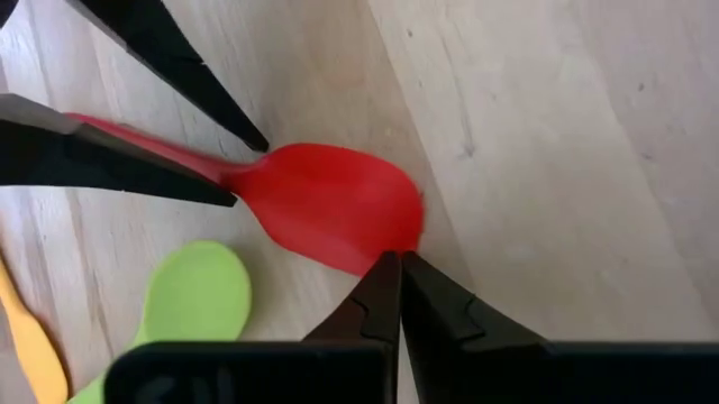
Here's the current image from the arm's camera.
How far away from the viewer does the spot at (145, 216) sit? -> Approx. 16.9cm.
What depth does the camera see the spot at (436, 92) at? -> Approx. 10.5cm.
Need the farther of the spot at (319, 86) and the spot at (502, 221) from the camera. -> The spot at (319, 86).
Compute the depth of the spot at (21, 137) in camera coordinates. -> Approx. 8.5cm.
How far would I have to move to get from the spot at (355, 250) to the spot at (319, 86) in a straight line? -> Approx. 5.7cm.
